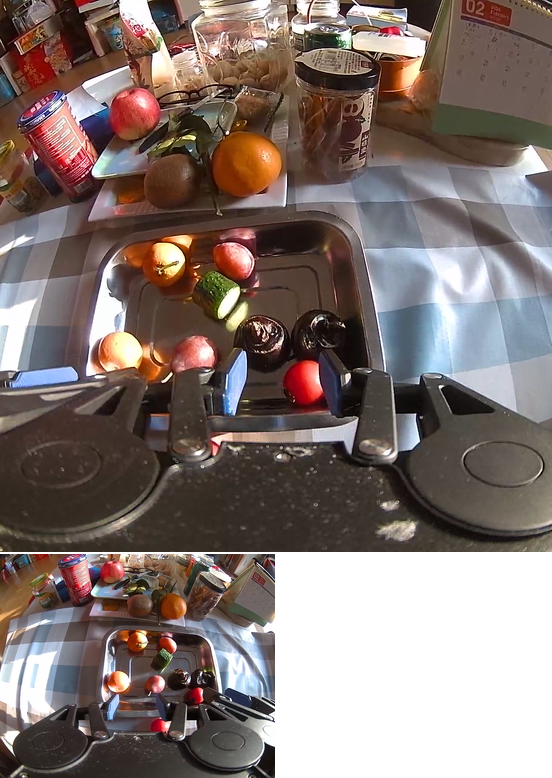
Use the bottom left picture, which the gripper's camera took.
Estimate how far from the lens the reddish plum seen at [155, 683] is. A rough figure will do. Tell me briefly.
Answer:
Looking through the camera, the reddish plum seen at [155, 683] is about 23 centimeters away.
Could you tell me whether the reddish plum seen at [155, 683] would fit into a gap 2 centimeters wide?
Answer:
No.
